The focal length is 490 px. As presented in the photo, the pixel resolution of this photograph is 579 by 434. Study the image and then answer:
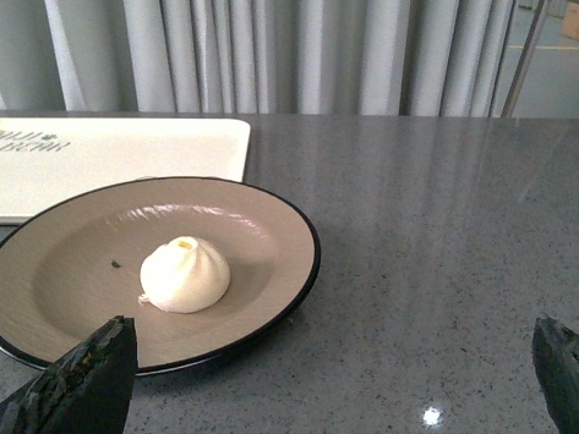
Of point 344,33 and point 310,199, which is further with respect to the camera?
point 344,33

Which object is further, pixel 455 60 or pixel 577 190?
pixel 455 60

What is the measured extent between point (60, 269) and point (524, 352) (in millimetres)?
319

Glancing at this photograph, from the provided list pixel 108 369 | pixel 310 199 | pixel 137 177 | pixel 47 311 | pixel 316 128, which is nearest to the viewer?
pixel 108 369

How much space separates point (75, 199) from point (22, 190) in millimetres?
161

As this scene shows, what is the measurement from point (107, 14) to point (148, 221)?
0.443 m

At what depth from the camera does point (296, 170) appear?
1.847 feet

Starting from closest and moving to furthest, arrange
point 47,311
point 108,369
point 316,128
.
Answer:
point 108,369, point 47,311, point 316,128

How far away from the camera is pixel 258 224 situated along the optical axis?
0.383 m

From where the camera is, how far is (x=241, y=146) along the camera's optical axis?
613 millimetres

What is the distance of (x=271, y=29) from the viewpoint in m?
0.685

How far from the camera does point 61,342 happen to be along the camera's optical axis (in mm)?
266

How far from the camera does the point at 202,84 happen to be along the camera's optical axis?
721 mm

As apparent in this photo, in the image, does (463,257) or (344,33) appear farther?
(344,33)

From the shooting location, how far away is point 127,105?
767 millimetres

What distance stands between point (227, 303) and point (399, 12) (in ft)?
1.720

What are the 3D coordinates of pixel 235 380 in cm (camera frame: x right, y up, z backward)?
(-3.3, -9.9, -29.2)

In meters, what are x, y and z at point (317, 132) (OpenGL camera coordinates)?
(0.038, 0.115, -0.668)

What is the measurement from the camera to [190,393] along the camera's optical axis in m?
0.283

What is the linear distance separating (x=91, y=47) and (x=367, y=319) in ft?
1.921

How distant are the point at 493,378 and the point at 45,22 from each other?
28.96 inches

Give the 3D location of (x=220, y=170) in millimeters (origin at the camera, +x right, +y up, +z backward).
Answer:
(-78, 53, -556)

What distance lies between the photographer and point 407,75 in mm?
746
